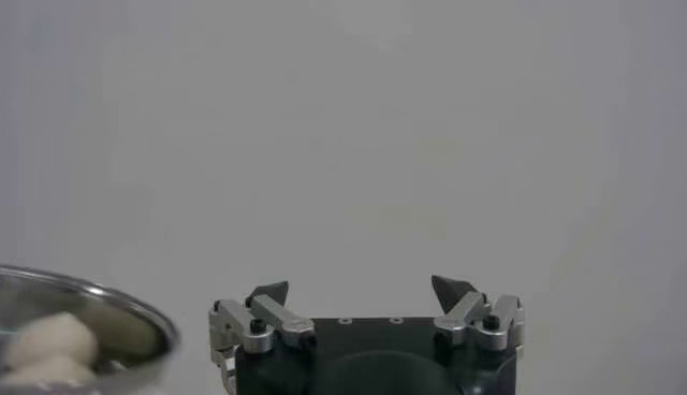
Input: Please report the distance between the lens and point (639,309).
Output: 57.3 cm.
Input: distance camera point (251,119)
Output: 64.5 cm.
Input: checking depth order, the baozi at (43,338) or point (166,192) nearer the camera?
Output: The baozi at (43,338).
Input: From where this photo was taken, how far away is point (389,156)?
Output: 64.3 cm.
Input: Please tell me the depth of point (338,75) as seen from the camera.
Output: 64.2 cm.
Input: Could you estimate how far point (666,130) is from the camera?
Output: 61.1 cm.
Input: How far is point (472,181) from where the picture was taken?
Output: 63.2 cm.
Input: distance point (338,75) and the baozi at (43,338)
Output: 55.6 cm.
